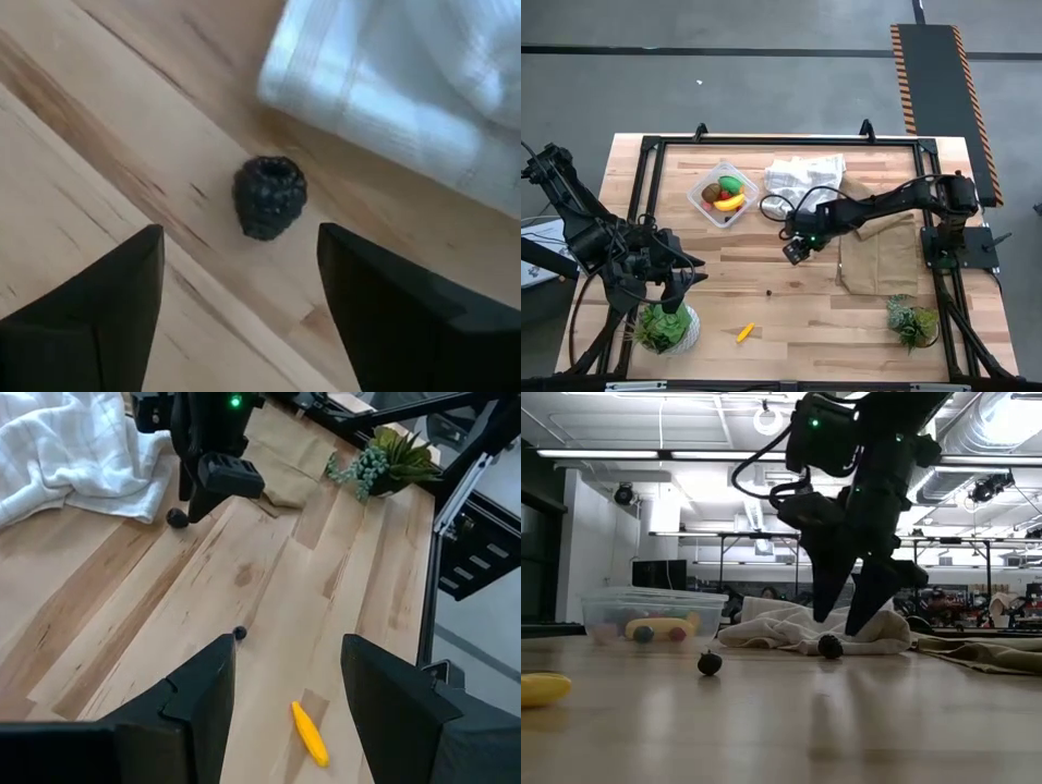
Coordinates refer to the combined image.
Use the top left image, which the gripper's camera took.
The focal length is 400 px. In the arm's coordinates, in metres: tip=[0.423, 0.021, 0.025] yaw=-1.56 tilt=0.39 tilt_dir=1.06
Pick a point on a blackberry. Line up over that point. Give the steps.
Blackberry: at (270, 196)
Where the gripper would land: (255, 226)
Offset right in the image ≈ 0.005 m
Offset up in the image ≈ 0.011 m
Image right, in the arm's axes = (cos(yaw), sin(yaw)) = (cos(-1.56), sin(-1.56)) = (0.011, -1.000)
Image up, in the arm's axes = (-sin(yaw), cos(yaw)) = (1.000, 0.011)
Move = offset right · image right + offset up · image up = 0.005 · (0.011, -1.000) + 0.011 · (1.000, 0.011) = (0.011, -0.005) m
New position = tip + move = (0.423, 0.021) + (0.011, -0.005) = (0.434, 0.016) m
Length of the move = √(0.011² + (-0.005)²) = 0.012 m
Lined up to begin with (within 0.02 m)? 0.012 < 0.02, so yes
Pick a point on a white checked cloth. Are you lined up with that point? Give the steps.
White checked cloth: at (445, 61)
Where the gripper would land: (255, 226)
Offset right in the image ≈ 0.048 m
Offset up in the image ≈ 0.047 m
Image right, in the arm's axes = (cos(yaw), sin(yaw)) = (cos(-1.56), sin(-1.56)) = (0.011, -1.000)
Image up, in the arm's axes = (-sin(yaw), cos(yaw)) = (1.000, 0.011)
Move = offset right · image right + offset up · image up = 0.048 · (0.011, -1.000) + 0.047 · (1.000, 0.011) = (0.048, -0.047) m
New position = tip + move = (0.423, 0.021) + (0.048, -0.047) = (0.471, -0.026) m
Length of the move = √(0.048² + (-0.047)²) = 0.067 m
Lined up (within 0.02 m)? 0.067 ≥ 0.02, so no
